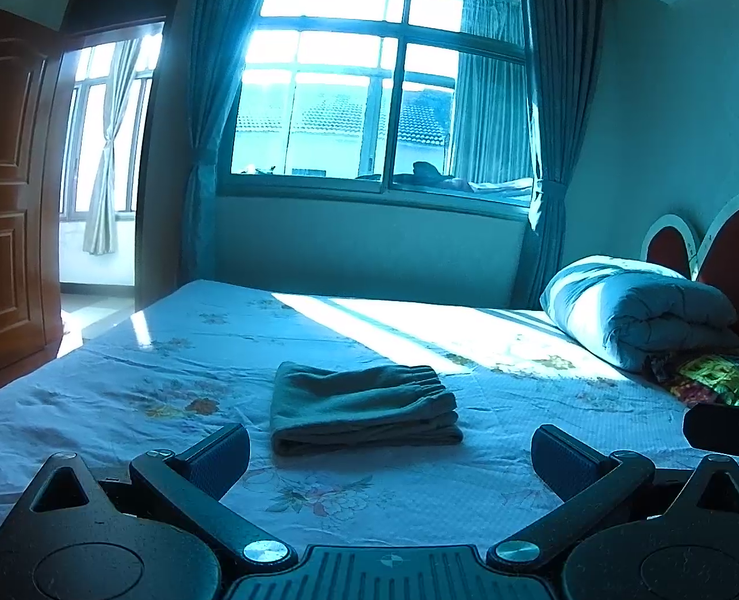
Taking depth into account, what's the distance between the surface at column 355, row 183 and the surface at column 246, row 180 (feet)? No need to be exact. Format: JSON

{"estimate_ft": 2}

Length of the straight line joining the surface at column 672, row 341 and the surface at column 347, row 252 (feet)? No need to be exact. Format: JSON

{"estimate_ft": 5}

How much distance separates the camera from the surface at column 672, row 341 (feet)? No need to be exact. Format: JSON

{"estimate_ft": 3}

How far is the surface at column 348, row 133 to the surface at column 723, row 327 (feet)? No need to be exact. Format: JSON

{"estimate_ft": 6}

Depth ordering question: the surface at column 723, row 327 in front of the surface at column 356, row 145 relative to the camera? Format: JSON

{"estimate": true}

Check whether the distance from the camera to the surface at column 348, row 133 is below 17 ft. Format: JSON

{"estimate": true}

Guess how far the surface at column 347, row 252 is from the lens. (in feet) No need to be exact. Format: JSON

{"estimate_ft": 7}

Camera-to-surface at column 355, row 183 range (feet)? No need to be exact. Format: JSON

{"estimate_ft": 7}

